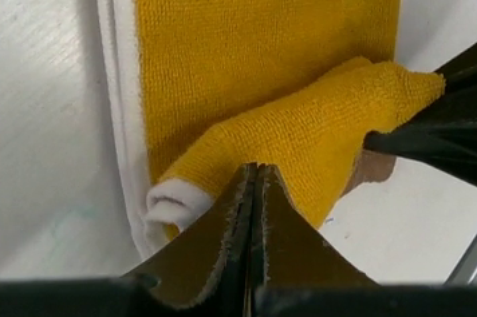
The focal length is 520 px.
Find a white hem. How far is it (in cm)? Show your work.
Location: (173, 201)
Edge pixels: (173, 225), (185, 181)
Size in pixels = sqrt((185 - 173)**2 + (225 - 181)**2) = 46 px
Actual size ~ 1.3 cm
Distance from the camera = focal length * actual size / size in pixels = 520 * 1.3 / 46 = 14.7 cm
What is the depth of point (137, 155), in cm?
17.0
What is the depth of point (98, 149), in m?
0.172
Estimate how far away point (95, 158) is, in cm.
17.2
